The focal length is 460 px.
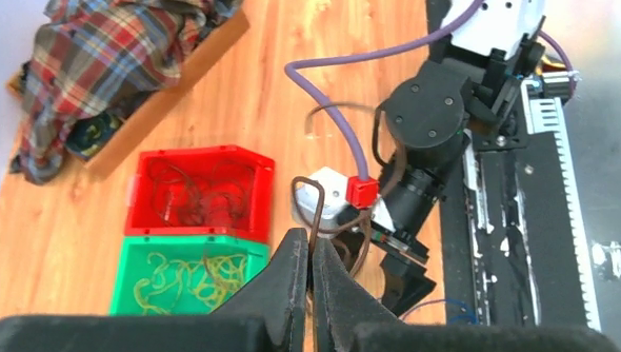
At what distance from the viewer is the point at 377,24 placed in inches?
28.39

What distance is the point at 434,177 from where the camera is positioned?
1.256ft

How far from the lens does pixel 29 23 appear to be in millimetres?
835

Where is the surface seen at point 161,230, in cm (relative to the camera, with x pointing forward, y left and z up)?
(57.1, 18.8, -6.9)

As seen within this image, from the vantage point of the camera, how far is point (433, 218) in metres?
0.587

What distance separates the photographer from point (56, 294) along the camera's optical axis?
25.90 inches

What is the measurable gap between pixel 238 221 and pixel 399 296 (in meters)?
0.310

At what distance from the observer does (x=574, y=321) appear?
0.507 metres

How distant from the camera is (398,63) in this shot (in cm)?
68.6

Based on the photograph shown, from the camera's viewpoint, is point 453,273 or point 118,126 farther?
point 118,126

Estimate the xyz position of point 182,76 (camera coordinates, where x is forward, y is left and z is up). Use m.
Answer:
(0.718, 0.201, 0.156)

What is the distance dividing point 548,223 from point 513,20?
11.61 inches

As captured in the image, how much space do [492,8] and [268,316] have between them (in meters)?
0.361

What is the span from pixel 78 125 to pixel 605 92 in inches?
29.50

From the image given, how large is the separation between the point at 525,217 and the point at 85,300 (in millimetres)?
609

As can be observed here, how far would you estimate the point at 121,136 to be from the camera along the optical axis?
0.691m

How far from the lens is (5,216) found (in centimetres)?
72.9

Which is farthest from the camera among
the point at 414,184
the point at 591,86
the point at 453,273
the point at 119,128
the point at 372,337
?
the point at 119,128

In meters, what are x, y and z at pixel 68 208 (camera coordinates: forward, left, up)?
(0.710, 0.380, -0.051)

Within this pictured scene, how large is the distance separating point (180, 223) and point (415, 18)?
47.3 cm

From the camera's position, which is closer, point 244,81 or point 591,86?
point 591,86

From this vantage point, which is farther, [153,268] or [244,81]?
[244,81]

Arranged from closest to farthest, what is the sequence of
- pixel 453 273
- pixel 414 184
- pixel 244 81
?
pixel 414 184
pixel 453 273
pixel 244 81
